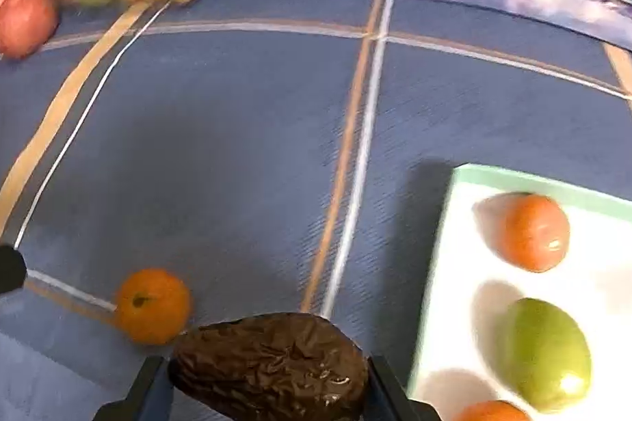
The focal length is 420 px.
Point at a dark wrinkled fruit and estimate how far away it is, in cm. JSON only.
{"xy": [288, 375], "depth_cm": 10.1}
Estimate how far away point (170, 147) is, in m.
0.25
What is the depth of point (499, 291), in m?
0.18
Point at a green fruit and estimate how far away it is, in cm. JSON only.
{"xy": [543, 344], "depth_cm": 13.5}
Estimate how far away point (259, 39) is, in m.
0.28
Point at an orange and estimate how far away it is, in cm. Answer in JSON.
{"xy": [152, 301], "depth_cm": 18.4}
